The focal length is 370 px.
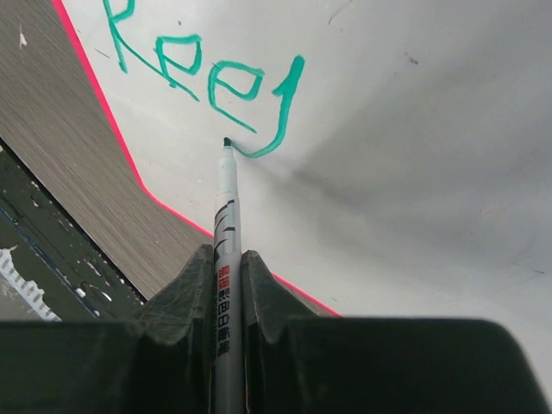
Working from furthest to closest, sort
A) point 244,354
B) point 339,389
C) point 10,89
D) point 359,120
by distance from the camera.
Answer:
1. point 10,89
2. point 359,120
3. point 244,354
4. point 339,389

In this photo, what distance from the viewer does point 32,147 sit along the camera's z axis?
0.364m

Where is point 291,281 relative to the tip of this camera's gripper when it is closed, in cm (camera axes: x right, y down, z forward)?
(3.1, 4.2, 16.3)

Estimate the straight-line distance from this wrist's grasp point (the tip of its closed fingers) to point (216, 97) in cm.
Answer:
6.6

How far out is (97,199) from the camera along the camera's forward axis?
36.3cm

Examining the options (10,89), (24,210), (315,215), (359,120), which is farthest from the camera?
(24,210)

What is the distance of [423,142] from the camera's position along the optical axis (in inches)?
4.88

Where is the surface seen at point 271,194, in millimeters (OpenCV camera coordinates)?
(-3, -7, 202)

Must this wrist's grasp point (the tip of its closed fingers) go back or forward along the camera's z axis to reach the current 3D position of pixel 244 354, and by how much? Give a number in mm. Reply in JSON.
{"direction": "back", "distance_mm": 52}

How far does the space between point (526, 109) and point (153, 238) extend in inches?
12.76

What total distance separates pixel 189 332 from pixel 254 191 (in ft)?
0.477

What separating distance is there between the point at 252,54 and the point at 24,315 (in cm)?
45.1

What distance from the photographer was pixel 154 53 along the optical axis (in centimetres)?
14.6

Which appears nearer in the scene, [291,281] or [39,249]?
[291,281]

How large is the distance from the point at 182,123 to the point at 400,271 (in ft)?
0.450

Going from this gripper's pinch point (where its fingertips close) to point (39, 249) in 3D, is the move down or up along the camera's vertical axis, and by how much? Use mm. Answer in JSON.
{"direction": "down", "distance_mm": 28}

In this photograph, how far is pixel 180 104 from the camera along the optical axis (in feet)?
0.558

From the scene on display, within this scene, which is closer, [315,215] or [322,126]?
[322,126]

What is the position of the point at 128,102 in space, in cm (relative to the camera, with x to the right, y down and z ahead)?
(-7.8, -5.6, 19.2)

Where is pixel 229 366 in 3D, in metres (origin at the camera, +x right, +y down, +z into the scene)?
(-0.012, 0.040, 0.093)

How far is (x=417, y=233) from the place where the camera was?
168mm

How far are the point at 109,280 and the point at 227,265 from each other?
12.25 inches

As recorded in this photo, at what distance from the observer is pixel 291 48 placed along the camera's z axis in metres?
0.115

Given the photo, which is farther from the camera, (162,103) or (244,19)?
(162,103)

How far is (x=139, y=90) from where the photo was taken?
0.177 meters

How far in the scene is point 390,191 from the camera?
15.3 cm

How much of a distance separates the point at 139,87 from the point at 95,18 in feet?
0.118
